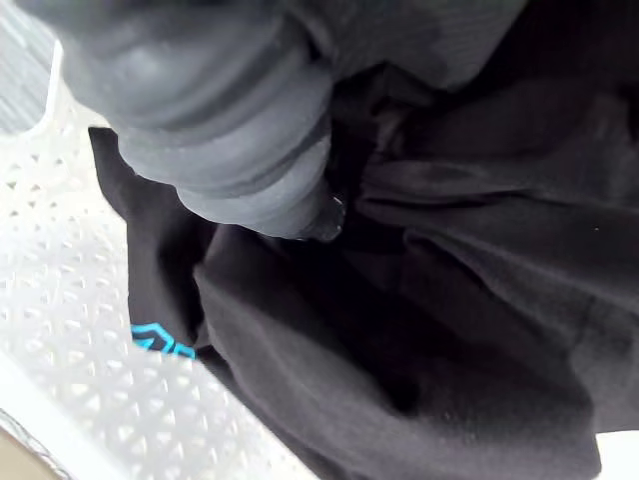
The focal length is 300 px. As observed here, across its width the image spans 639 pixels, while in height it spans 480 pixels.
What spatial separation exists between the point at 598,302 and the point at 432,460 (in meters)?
0.051

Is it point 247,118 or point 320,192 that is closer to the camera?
point 247,118

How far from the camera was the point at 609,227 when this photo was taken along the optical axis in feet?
0.208

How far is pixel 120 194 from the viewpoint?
114mm

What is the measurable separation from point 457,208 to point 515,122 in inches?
0.91

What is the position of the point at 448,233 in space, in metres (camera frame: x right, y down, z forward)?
(0.038, -0.005, 0.085)

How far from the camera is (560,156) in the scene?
6.2cm

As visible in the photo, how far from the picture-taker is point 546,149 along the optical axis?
0.064 meters

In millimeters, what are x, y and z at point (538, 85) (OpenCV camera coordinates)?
(50, -36, 65)

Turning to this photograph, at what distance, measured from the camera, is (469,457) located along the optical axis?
0.205ft

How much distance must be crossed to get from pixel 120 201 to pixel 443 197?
11.5 centimetres

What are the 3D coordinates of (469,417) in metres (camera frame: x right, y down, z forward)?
(0.033, 0.034, 0.062)

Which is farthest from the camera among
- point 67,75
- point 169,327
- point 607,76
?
point 169,327

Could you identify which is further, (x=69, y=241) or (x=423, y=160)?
(x=69, y=241)

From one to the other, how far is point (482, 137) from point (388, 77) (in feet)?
0.091

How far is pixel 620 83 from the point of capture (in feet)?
0.180

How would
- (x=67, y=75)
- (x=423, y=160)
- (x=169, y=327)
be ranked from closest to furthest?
(x=67, y=75) < (x=423, y=160) < (x=169, y=327)

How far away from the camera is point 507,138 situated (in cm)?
7.1

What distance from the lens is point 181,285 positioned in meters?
0.123

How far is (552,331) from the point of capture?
7.3 centimetres

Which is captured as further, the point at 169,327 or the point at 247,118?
the point at 169,327

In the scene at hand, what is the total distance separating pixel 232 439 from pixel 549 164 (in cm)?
18.6

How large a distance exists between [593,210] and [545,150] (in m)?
0.018
